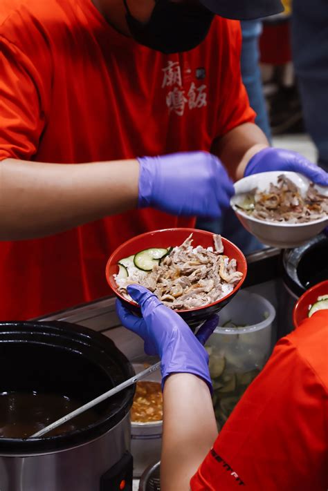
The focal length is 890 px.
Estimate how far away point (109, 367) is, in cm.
99.7
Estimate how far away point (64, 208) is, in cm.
112.2
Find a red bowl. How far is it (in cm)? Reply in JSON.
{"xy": [175, 241], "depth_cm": 117.5}
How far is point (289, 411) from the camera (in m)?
0.830
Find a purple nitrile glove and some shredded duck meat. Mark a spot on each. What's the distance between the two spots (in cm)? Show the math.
Purple nitrile glove: pixel (167, 335), depth ≈ 98.8 cm
Shredded duck meat: pixel (188, 276), depth ≈ 111.2 cm
Gap across the image ≈ 6.7 cm
Depth gap = 111.2 − 98.8 = 12.4 cm
Total distance = √(gap across the image² + depth gap²) = √(6.7² + 12.4²) = 14.1 cm
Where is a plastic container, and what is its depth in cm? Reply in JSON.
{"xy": [238, 349], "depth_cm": 116.3}
